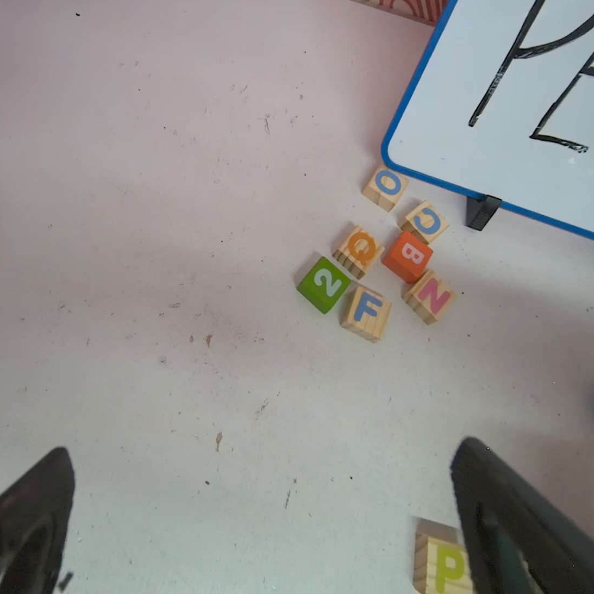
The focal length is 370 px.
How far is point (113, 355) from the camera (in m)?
0.257
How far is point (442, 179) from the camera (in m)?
0.327
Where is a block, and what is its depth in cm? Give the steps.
Pixel: (324, 285)
Edges: (310, 301), (338, 268)
Span in pixels = sqrt((338 - 310)**2 + (301 - 268)**2) = 43 px
Real span ~ 3.4 cm
Depth = focal length * real span / span in pixels = 370 * 3.4 / 43 = 29.3 cm
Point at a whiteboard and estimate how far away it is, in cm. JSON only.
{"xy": [545, 117], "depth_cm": 28.4}
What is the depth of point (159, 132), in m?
0.330
